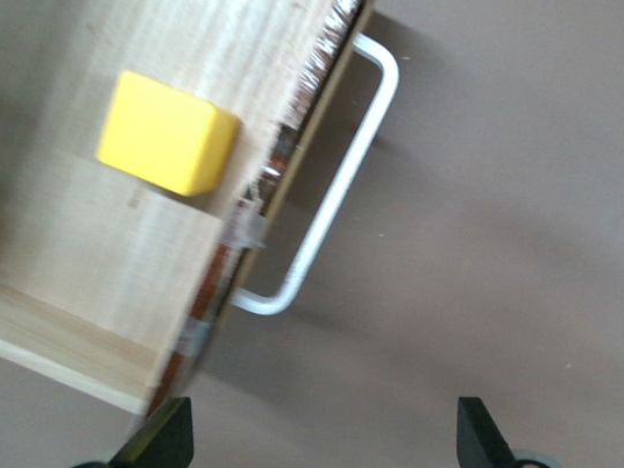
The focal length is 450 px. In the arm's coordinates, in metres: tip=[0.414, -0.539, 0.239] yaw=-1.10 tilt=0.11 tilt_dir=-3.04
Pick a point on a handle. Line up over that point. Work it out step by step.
Handle: pixel (368, 48)
Going straight down, the gripper lands at: (354, 260)
Gap right in the picture: about 0.016 m
Gap up in the picture: about 0.148 m
Picture right, in the arm's axes = (cos(yaw), sin(yaw)) = (cos(-1.10), sin(-1.10)) = (0.454, -0.891)
Picture up, in the arm's axes = (-sin(yaw), cos(yaw)) = (0.891, 0.454)
Move = gap right * picture right + gap up * picture up = 0.016 * (0.454, -0.891) + 0.148 * (0.891, 0.454) = (0.139, 0.053) m
New position = tip + move = (0.414, -0.539) + (0.139, 0.053) = (0.553, -0.486) m
Distance to move = sqrt(0.139^2 + 0.053^2) = 0.149 m
Lined up to begin with (within 0.02 m)? 0.149 >= 0.02, so no
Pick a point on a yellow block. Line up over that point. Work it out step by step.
Yellow block: pixel (167, 137)
Going straight down, the gripper lands at: (354, 260)
Gap right in the picture: about -0.087 m
Gap up in the picture: about 0.103 m
Picture right, in the arm's axes = (cos(yaw), sin(yaw)) = (cos(-1.10), sin(-1.10)) = (0.454, -0.891)
Picture up, in the arm's axes = (-sin(yaw), cos(yaw)) = (0.891, 0.454)
Move = gap right * picture right + gap up * picture up = -0.087 * (0.454, -0.891) + 0.103 * (0.891, 0.454) = (0.052, 0.124) m
New position = tip + move = (0.414, -0.539) + (0.052, 0.124) = (0.466, -0.415) m
Distance to move = sqrt(0.052^2 + 0.124^2) = 0.134 m
Lined up to begin with (within 0.02 m)? 0.134 >= 0.02, so no
